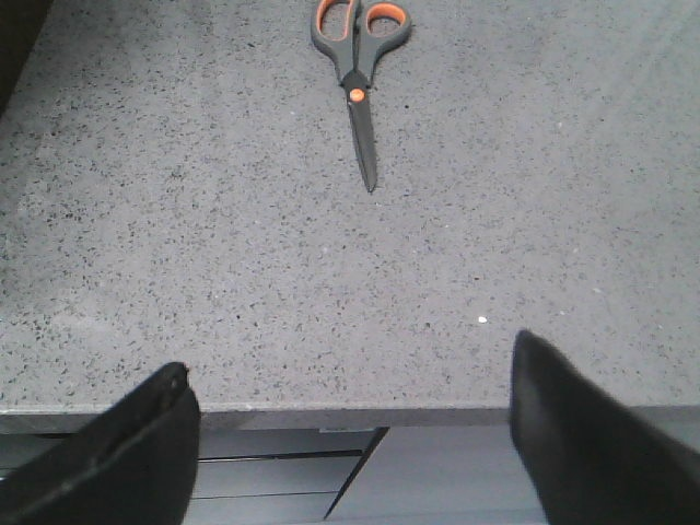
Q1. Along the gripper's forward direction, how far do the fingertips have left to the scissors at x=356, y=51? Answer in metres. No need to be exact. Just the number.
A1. 0.33

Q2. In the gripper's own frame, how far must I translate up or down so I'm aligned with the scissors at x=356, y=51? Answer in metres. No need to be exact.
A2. 0.07 up

